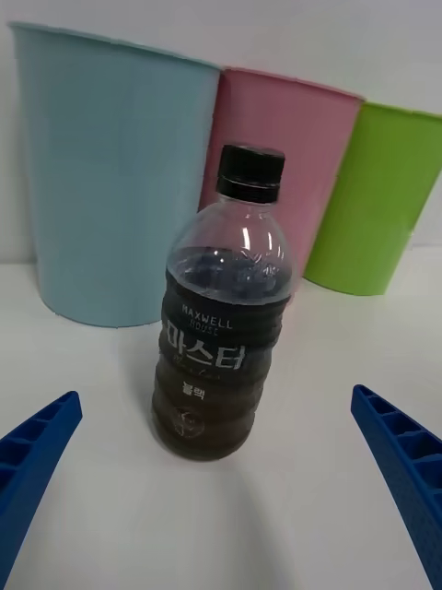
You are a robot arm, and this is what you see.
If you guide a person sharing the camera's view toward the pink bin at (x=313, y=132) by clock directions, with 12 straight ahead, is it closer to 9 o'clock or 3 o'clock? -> 3 o'clock
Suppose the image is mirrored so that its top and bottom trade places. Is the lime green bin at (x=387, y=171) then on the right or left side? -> right
